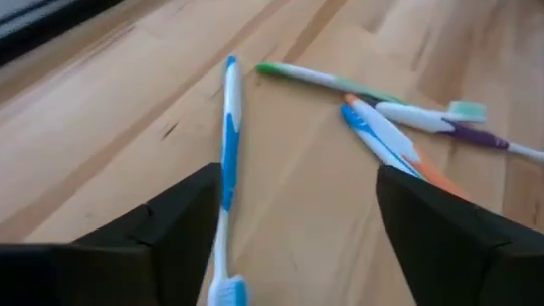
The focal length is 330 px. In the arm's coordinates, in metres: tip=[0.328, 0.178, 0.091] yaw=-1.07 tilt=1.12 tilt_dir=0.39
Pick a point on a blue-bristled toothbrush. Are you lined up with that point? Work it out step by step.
Blue-bristled toothbrush: at (228, 287)
Where the gripper would land, going straight down: (261, 270)
Error right in the image ≈ -0.017 m
Error up in the image ≈ -0.011 m
Image right, in the arm's axes = (cos(yaw), sin(yaw)) = (cos(-1.07), sin(-1.07)) = (0.480, -0.877)
Image up, in the arm's axes = (-sin(yaw), cos(yaw)) = (0.877, 0.480)
Move = error right × image right + error up × image up = -0.017 × (0.480, -0.877) + (-0.011) × (0.877, 0.480) = (-0.018, 0.010) m
Target = tip + move = (0.328, 0.178) + (-0.018, 0.010) = (0.310, 0.188) m
Distance to move = √((-0.018)² + 0.010²) = 0.021 m
Lined up (within 0.02 m)? 0.021 ≥ 0.02, so no
